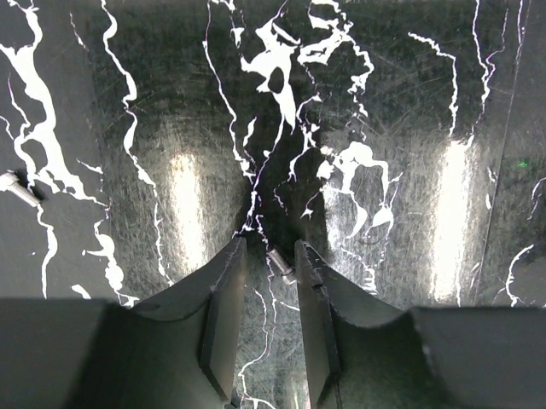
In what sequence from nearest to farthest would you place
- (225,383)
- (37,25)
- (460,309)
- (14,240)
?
(460,309) → (225,383) → (37,25) → (14,240)

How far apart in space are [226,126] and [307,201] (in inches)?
1.85

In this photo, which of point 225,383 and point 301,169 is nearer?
point 225,383

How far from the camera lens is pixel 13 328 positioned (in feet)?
0.106

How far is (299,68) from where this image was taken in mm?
131

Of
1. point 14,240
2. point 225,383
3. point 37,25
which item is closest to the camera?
point 225,383

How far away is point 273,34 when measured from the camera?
127mm

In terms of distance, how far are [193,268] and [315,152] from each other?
0.255 ft

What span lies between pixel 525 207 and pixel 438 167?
0.045 meters

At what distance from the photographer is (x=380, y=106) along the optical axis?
0.135 metres

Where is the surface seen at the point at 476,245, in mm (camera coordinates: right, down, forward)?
(93, 18, 152)

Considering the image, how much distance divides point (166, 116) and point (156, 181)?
0.028 m

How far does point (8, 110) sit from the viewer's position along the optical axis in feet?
0.444

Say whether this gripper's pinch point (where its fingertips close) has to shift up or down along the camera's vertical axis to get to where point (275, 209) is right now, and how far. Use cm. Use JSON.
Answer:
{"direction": "up", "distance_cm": 1.9}

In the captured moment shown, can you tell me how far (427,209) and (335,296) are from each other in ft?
0.277

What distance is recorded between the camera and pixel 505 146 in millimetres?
139

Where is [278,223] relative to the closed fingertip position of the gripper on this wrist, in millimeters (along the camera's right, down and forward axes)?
(4, -12, 0)

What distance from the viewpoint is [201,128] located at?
137mm

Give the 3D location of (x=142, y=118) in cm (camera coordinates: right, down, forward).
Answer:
(-5.4, -3.7, 13.6)

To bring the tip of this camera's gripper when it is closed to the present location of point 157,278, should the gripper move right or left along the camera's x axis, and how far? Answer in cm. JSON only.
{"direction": "left", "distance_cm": 5.4}

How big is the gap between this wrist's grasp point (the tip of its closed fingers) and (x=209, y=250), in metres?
0.028

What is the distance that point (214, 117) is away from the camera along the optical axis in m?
0.136

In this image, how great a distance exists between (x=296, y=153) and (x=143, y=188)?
6.8cm

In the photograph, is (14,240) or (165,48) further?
(14,240)

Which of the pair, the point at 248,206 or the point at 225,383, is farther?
the point at 248,206

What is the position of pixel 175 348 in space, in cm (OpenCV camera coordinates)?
(-1.5, 2.1, 5.0)

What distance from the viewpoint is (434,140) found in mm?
139
